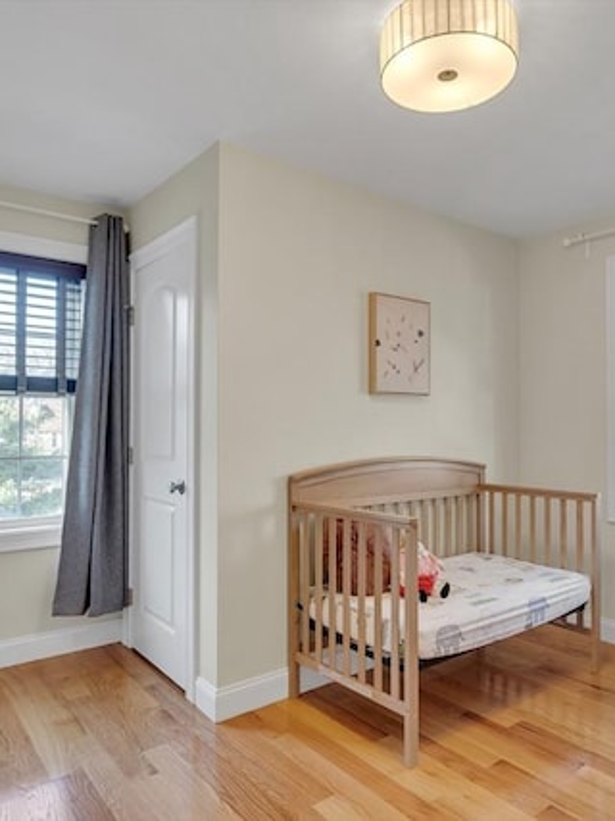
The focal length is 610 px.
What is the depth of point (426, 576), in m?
2.512
